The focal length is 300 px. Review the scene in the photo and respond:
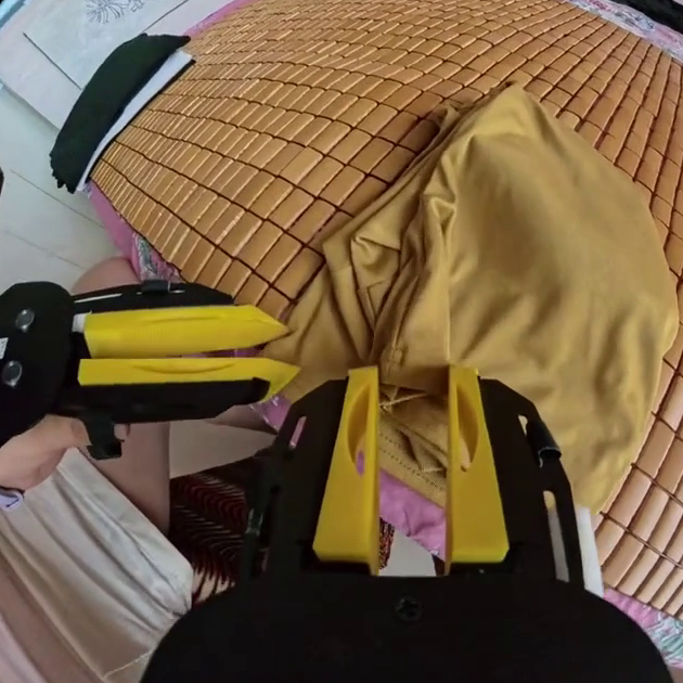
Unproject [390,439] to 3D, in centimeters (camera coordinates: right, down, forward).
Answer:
(3.1, 6.3, 18.8)

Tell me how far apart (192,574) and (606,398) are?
399 mm

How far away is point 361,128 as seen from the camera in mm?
263

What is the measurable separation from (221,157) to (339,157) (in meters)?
0.15

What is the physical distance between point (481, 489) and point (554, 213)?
0.725 feet

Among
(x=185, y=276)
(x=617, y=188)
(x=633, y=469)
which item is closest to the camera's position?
(x=633, y=469)

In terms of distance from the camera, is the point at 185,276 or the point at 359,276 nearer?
the point at 359,276

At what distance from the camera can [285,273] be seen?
0.805 feet

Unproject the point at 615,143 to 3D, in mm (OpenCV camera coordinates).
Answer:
(261, -217, 189)

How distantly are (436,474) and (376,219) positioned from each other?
0.616 feet

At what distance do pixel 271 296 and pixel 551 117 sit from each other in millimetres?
310

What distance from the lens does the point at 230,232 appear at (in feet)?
0.91

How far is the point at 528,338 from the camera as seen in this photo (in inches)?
6.97

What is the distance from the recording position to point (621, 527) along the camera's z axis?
0.412 feet

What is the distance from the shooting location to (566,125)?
20.4cm

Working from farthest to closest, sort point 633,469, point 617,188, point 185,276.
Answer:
1. point 185,276
2. point 617,188
3. point 633,469

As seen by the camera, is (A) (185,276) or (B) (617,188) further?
(A) (185,276)

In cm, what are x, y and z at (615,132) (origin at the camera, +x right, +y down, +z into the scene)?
(27.0, -23.7, 19.1)

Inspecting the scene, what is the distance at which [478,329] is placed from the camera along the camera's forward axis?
18.9cm

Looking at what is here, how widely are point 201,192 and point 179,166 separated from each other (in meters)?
0.09

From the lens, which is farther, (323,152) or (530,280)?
(323,152)

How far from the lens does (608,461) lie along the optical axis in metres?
0.14

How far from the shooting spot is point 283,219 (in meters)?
0.26
